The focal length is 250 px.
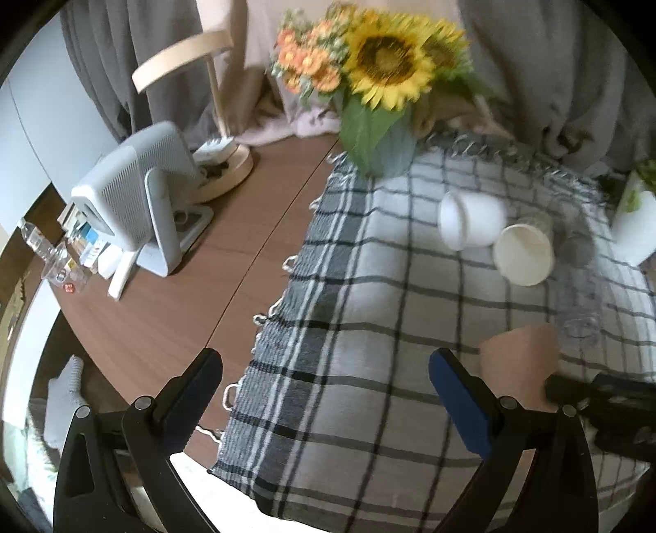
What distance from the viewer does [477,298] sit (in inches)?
9.04

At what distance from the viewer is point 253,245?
324 mm

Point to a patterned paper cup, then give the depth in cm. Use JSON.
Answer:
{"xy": [525, 252], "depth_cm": 20.4}

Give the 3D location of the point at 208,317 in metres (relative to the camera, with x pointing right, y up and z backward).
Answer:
(-0.136, -0.045, -0.269)

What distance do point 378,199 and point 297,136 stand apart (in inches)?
12.70

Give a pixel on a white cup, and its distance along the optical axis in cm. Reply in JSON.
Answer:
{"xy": [472, 219], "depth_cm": 22.7}

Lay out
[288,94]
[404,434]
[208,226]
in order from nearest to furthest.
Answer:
[404,434], [208,226], [288,94]

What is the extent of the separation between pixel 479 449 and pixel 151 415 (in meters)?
0.106

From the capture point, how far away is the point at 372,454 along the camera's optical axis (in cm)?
16.6

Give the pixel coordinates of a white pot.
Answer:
(636, 222)

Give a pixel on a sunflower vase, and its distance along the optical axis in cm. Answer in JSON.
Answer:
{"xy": [390, 152], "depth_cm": 32.5}

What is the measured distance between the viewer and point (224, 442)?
0.602 ft

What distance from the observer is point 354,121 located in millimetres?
246

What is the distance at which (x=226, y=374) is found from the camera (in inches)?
8.91

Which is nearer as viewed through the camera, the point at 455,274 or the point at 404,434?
the point at 404,434

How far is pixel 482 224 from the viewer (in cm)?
22.8

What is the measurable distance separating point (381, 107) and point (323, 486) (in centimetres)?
35.8

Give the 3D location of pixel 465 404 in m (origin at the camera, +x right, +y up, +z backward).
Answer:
(0.050, -0.045, -0.071)

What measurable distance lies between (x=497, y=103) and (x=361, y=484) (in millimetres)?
653

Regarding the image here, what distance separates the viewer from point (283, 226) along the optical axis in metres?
0.336

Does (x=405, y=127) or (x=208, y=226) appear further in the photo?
(x=208, y=226)
